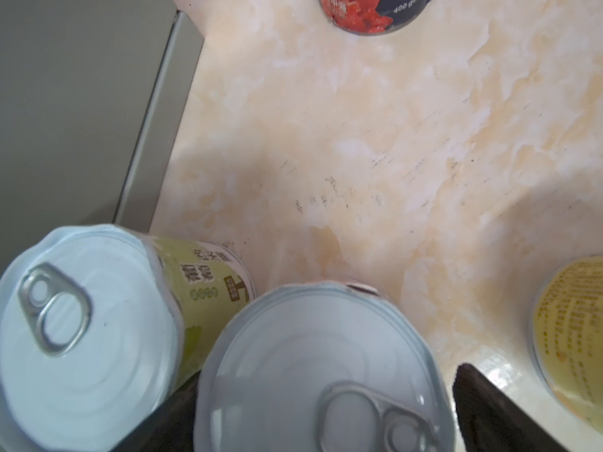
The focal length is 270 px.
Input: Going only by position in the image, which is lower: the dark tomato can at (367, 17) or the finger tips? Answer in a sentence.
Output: In the image, the finger tips appear lower than the dark tomato can at (367, 17).
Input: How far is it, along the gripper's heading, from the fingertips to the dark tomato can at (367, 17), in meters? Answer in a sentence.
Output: Along where the gripper points, the separation between its tips and the dark tomato can at (367, 17) is 0.118 meters.
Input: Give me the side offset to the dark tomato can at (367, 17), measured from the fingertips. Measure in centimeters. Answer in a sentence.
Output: Relative to the jaws, the side-to-side position of the dark tomato can at (367, 17) is 2.1 centimeters right.
